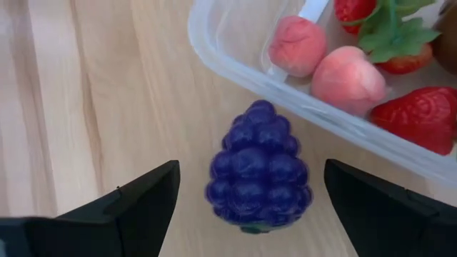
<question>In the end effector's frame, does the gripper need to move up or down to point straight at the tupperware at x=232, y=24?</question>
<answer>up</answer>
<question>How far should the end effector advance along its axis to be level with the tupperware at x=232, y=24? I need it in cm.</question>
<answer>roughly 7.1 cm</answer>
